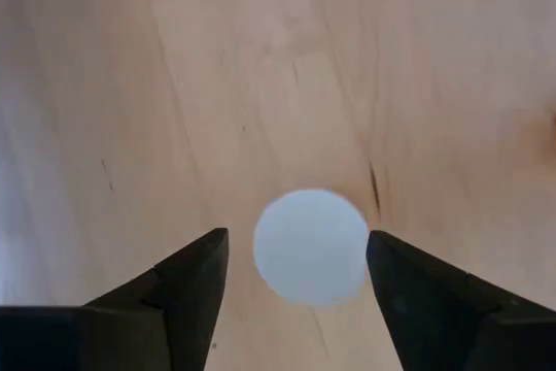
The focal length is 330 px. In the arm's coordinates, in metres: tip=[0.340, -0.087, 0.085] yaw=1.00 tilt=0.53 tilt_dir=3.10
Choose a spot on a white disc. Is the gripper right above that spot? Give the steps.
White disc: at (312, 230)
Where the gripper would land: (303, 245)
Gap right in the picture ≈ 0.003 m
Gap up in the picture ≈ 0.004 m
Picture right, in the arm's axes = (cos(yaw), sin(yaw)) = (cos(1.00), sin(1.00)) = (0.540, 0.841)
Picture up, in the arm's axes = (-sin(yaw), cos(yaw)) = (-0.841, 0.540)
Move = gap right × picture right + gap up × picture up = 0.003 × (0.540, 0.841) + 0.004 × (-0.841, 0.540) = (-0.002, 0.005) m
Goal = tip + move = (0.340, -0.087) + (-0.002, 0.005) = (0.338, -0.082) m
Distance to move = √((-0.002)² + 0.005²) = 0.005 m
Lined up (within 0.02 m)? 0.005 < 0.02, so yes
